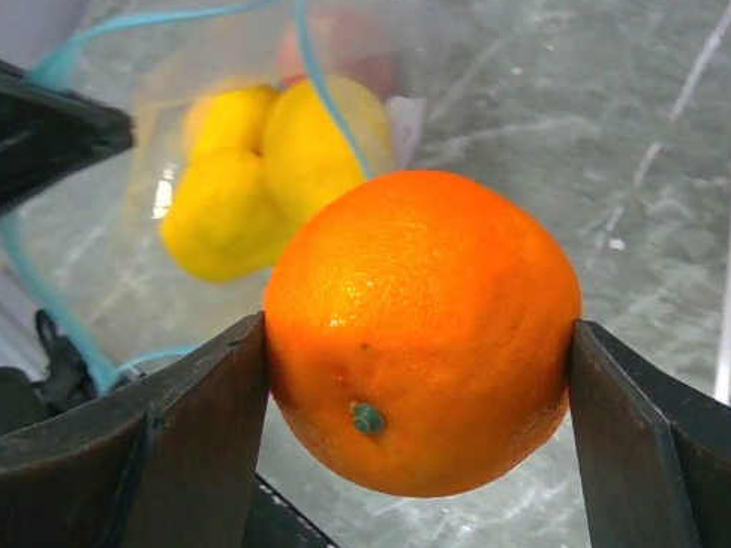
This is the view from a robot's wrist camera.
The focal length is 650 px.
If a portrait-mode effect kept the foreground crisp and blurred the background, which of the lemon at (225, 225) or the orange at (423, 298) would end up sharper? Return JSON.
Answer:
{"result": "the orange"}
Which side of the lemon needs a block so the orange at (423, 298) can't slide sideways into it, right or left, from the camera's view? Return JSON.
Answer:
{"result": "right"}
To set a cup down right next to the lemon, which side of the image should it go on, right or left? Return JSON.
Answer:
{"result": "left"}
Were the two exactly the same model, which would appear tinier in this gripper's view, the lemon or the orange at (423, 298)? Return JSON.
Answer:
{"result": "the lemon"}
